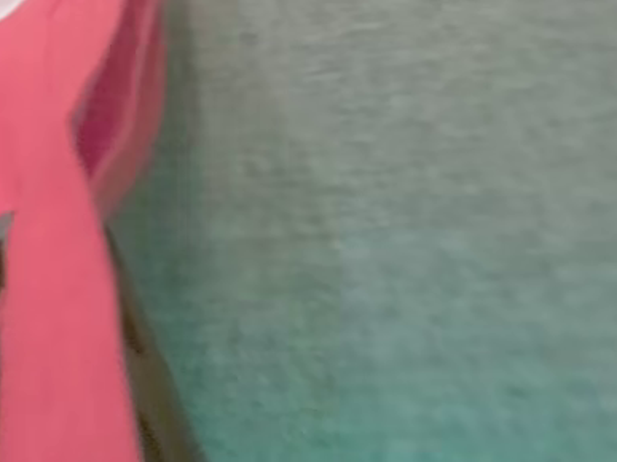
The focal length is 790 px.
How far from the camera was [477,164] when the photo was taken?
4.90 inches

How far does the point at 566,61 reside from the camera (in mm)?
135

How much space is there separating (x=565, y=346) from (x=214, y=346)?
4.2 centimetres

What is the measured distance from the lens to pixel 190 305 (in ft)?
0.370

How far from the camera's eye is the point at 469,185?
0.123 metres

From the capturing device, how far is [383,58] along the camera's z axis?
13.6cm

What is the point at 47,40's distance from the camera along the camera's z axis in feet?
0.399

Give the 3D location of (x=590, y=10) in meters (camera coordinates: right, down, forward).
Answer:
(0.042, -0.035, 0.140)

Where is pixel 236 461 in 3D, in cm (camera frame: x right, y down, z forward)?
(-0.9, 2.9, 10.2)

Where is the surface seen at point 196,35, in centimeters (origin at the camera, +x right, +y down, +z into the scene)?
(-1.9, -3.5, 14.1)

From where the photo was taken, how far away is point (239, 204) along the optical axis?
12.1 cm

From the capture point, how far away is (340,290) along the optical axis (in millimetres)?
114

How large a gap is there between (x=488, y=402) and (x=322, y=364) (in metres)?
0.019

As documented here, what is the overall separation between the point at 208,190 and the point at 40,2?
0.046 metres

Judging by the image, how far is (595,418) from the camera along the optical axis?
0.348 ft

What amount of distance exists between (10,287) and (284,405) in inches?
1.60

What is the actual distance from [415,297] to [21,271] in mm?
54
